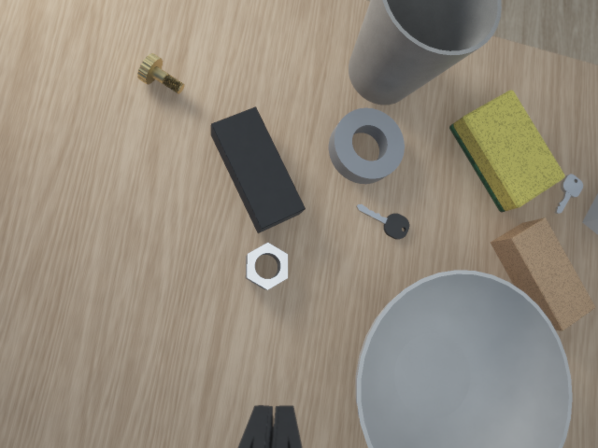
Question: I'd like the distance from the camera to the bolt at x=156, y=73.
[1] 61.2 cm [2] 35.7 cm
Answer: [2]

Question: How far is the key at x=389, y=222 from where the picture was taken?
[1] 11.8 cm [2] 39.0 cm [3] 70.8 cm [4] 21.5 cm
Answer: [2]

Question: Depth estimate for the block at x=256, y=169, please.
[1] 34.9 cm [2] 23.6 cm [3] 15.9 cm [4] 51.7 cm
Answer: [1]

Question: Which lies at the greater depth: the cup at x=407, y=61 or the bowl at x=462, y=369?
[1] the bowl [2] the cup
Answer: [1]

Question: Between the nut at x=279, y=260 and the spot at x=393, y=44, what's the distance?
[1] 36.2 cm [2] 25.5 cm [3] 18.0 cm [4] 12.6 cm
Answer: [3]

